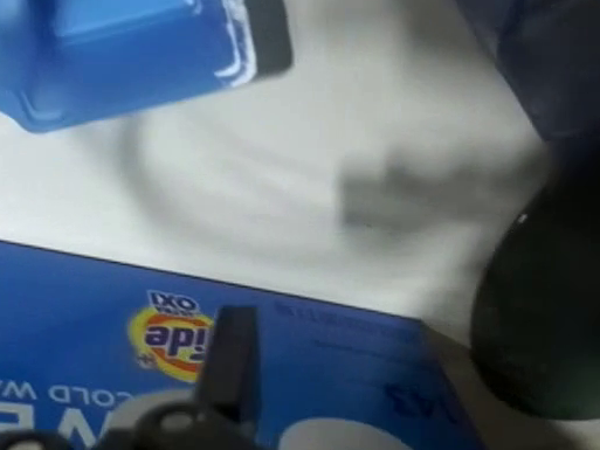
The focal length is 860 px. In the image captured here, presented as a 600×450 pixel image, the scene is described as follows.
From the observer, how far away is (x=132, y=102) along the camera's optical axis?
288 millimetres

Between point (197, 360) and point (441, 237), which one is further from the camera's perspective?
point (441, 237)

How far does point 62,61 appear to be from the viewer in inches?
11.34

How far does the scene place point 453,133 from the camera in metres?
0.386

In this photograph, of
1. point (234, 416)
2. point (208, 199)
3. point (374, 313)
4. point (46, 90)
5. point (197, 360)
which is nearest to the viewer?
point (234, 416)

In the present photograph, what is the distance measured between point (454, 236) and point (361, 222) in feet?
0.174

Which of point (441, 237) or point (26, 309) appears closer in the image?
point (26, 309)

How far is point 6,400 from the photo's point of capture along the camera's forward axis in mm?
276

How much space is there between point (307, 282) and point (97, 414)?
153 millimetres

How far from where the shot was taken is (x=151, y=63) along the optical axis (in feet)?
0.943

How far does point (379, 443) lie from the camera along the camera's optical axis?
337 mm

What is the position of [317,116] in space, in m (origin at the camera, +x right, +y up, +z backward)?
(0.008, 0.046, -0.360)

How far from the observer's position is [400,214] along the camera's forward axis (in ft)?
1.342

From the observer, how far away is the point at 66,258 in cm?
35.9

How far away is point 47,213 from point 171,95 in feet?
0.314

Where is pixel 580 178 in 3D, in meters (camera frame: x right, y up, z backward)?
(0.136, 0.023, -0.410)

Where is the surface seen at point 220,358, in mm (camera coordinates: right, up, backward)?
(-12, -21, -136)

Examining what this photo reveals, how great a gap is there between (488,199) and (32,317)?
0.719 ft

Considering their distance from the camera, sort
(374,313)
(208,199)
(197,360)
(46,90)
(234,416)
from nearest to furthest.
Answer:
(234,416) → (46,90) → (197,360) → (208,199) → (374,313)

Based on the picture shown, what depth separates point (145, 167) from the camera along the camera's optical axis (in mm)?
353

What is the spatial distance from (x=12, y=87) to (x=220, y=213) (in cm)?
11.8

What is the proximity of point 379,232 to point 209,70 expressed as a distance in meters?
0.151

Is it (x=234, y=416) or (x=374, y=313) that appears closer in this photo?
(x=234, y=416)
